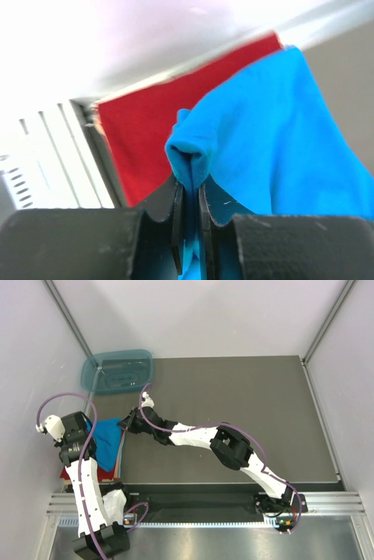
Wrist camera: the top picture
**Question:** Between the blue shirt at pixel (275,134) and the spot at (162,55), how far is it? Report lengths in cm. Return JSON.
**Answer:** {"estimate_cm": 21.2}

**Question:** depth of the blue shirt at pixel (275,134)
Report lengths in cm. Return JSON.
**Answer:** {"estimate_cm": 20.9}

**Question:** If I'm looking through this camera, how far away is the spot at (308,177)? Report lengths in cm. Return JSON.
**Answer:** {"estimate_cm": 21.1}

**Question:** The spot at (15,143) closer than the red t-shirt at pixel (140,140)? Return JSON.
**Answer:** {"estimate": false}

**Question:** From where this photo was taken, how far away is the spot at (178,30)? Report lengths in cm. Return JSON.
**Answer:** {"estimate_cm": 29.2}

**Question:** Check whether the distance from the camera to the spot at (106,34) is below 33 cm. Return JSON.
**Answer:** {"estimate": true}

